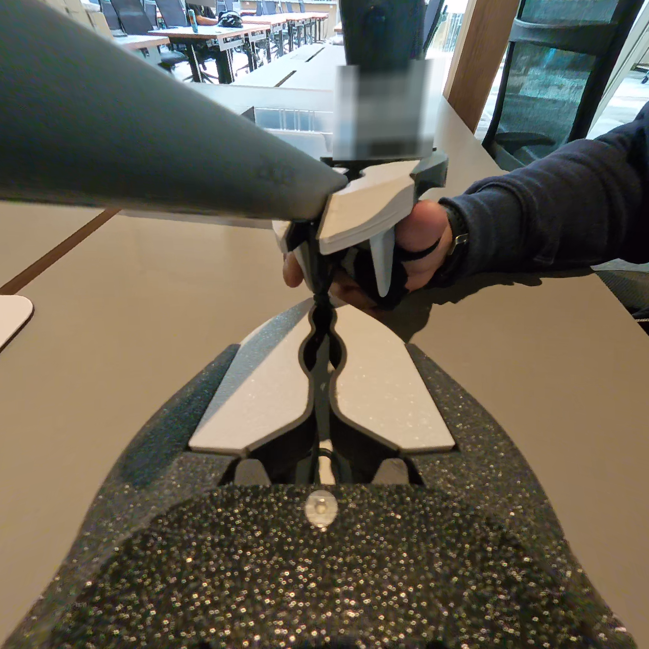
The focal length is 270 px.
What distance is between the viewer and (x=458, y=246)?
23.1 centimetres

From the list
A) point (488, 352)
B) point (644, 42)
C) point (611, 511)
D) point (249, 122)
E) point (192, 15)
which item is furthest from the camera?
point (192, 15)

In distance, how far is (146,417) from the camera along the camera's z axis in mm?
184

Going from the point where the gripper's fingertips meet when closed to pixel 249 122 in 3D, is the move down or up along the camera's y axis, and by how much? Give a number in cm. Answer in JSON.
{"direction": "up", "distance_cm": 3.5}

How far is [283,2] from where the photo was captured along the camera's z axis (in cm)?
495.7

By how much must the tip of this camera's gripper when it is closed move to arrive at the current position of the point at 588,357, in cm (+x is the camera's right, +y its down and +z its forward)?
(22.0, 3.9, 8.3)

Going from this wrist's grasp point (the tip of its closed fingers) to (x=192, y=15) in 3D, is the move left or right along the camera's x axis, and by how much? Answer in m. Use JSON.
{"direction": "left", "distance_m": 1.513}

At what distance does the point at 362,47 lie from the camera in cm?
15.7

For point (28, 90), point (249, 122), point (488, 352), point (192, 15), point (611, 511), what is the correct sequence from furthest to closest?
point (192, 15), point (488, 352), point (611, 511), point (249, 122), point (28, 90)

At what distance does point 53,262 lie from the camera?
0.289 m

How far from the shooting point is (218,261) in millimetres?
298

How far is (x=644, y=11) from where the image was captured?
5.635 feet

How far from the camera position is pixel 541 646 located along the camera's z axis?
0.117ft

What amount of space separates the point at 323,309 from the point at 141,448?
77mm

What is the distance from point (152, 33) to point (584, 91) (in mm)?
4149

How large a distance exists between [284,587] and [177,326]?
0.234m

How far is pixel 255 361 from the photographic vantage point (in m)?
0.087

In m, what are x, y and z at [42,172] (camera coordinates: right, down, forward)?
(-0.038, -0.020, 0.037)

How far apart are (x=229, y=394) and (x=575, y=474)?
216 millimetres

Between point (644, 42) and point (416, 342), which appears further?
point (644, 42)

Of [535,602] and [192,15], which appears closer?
[535,602]

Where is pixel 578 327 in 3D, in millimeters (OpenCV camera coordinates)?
(231, 2, 248)

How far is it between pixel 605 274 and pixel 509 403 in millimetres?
323

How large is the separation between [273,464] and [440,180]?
0.149 metres

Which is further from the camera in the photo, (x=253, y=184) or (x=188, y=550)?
(x=253, y=184)

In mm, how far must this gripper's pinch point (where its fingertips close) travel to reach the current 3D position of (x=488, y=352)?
165

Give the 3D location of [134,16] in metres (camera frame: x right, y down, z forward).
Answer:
(-2.381, -3.854, 3.410)
